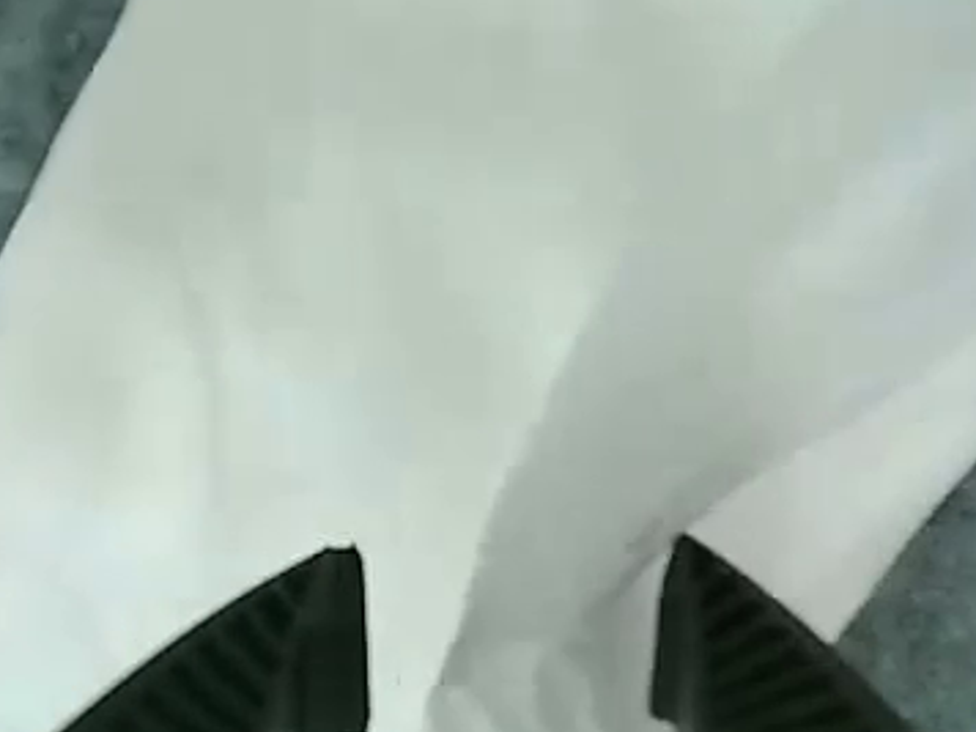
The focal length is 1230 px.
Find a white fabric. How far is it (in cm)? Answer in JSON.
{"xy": [612, 132], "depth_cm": 16.2}
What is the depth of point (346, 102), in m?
0.163
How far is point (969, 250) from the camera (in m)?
0.164
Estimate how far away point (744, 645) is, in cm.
11.4
